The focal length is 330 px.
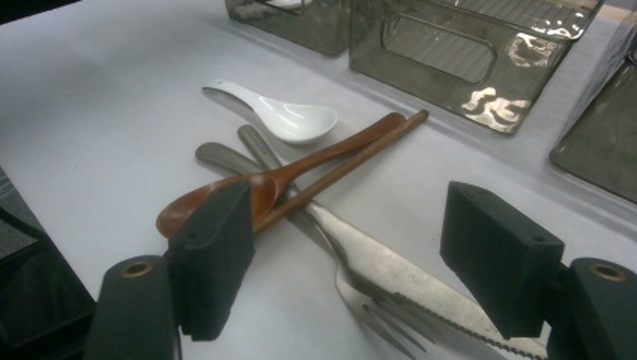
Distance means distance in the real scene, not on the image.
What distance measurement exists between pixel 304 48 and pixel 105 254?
0.24 m

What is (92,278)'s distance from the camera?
17.9cm

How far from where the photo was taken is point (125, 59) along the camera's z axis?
0.31 m

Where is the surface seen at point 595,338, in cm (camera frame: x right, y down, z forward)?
(4.4, 2.5, 5.2)

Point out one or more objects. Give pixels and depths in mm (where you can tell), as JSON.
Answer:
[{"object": "serrated knife", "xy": [419, 288], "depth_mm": 156}, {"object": "steel fork", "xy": [376, 305], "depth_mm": 164}, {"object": "wooden spoon", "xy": [256, 183]}, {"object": "white spoon", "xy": [290, 116], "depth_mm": 240}]

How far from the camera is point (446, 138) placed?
0.24 metres

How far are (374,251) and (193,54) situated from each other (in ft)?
0.87

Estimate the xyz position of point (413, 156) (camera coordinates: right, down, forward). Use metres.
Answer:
(0.068, -0.017, 0.230)

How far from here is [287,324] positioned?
0.16 m

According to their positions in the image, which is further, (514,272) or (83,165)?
(83,165)

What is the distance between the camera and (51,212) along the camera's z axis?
20.7 cm

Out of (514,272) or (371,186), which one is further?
(371,186)

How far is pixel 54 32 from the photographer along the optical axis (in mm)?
346

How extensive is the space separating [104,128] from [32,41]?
0.18 meters

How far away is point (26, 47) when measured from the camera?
329 mm

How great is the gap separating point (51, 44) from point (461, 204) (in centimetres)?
42.2

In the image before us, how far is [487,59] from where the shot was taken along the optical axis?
0.21m

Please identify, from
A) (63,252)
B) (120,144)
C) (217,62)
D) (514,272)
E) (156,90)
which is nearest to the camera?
(514,272)
